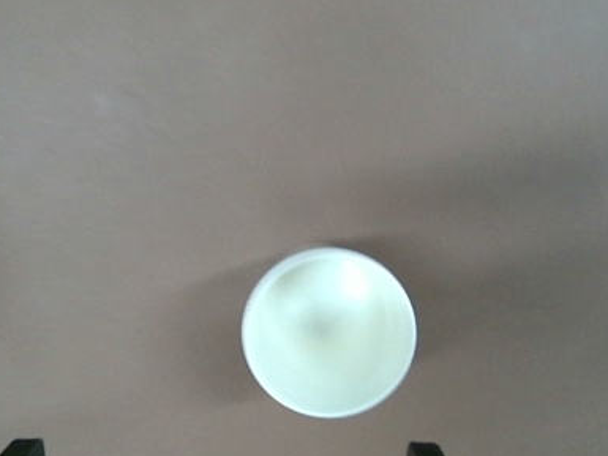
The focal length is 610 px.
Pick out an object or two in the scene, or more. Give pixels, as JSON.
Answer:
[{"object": "cup", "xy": [330, 333]}]

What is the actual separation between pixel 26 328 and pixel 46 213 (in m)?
0.070

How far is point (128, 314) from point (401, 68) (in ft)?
0.683

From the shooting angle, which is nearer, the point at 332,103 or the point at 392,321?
the point at 392,321

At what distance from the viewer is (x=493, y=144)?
0.349 m

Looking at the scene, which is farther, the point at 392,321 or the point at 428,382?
the point at 428,382

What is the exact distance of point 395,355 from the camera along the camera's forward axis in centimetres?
27.2

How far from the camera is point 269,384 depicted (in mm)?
266

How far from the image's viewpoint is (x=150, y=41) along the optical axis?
332mm

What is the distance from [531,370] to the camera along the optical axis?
1.205 feet

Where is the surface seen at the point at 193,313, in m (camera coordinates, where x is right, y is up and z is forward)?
(-0.065, -0.050, 0.353)

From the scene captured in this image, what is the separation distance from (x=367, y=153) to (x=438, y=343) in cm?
11.8

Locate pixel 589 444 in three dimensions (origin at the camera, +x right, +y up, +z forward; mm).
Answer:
(172, -131, 375)

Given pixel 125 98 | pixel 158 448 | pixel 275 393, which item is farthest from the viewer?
pixel 158 448

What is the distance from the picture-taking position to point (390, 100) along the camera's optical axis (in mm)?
343

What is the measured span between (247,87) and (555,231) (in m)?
0.192

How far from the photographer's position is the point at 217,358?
1.168ft

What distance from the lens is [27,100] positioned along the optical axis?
13.10 inches
